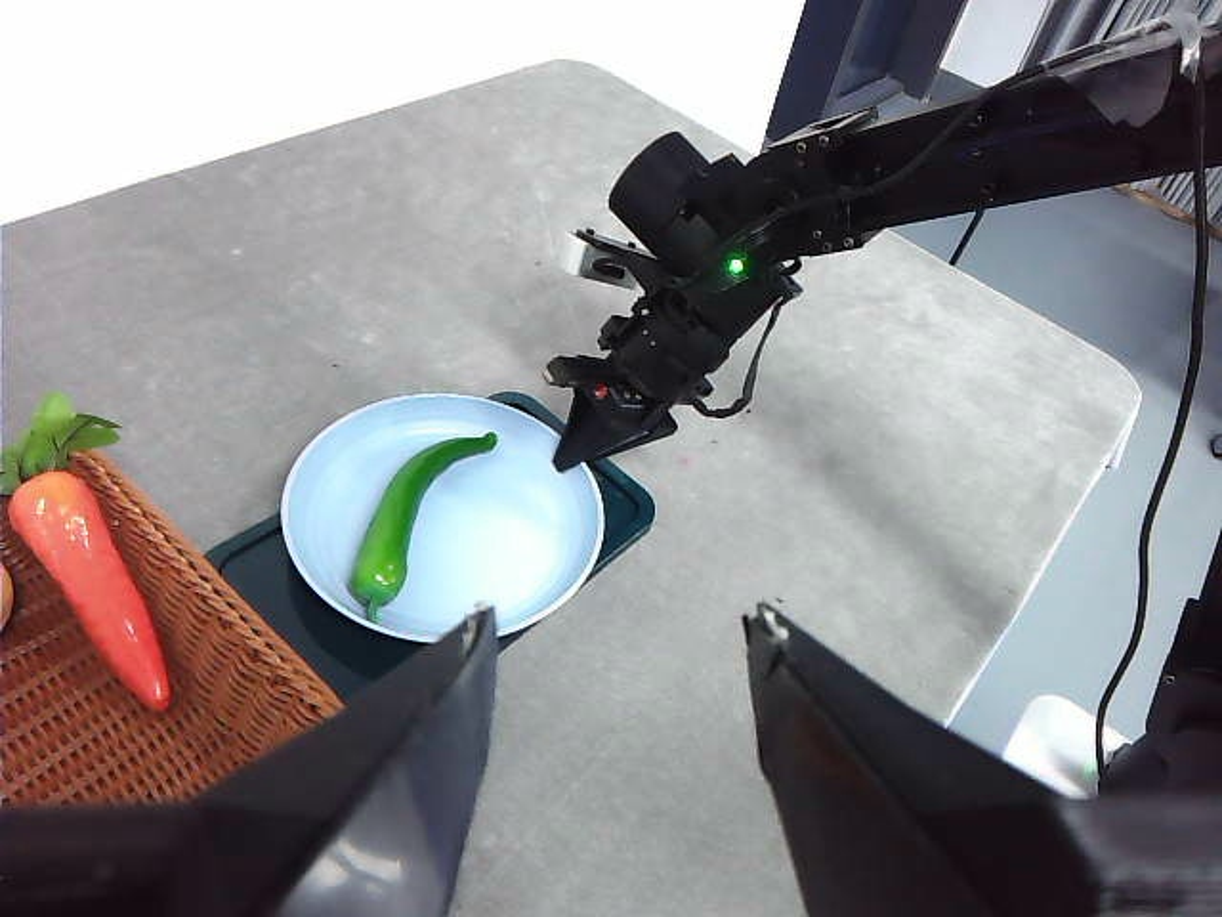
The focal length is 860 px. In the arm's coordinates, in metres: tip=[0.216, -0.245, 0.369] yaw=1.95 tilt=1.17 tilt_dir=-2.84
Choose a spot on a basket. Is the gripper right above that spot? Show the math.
Basket: at (155, 726)
Going straight down, the gripper lands: below the image
Offset right in the image ≈ -0.189 m
Offset up in the image ≈ 0.155 m
Image right, in the arm's axes = (cos(yaw), sin(yaw)) = (cos(1.95), sin(1.95)) = (-0.370, 0.929)
Image up, in the arm's axes = (-sin(yaw), cos(yaw)) = (-0.929, -0.370)
Move = offset right × image right + offset up × image up = -0.189 × (-0.370, 0.929) + 0.155 × (-0.929, -0.370) = (-0.074, -0.233) m
Target = tip + move = (0.216, -0.245) + (-0.074, -0.233) = (0.142, -0.478) m
Distance to move = √((-0.074)² + (-0.233)²) = 0.244 m
Lined up (within 0.02 m)? 0.244 ≥ 0.02, so no
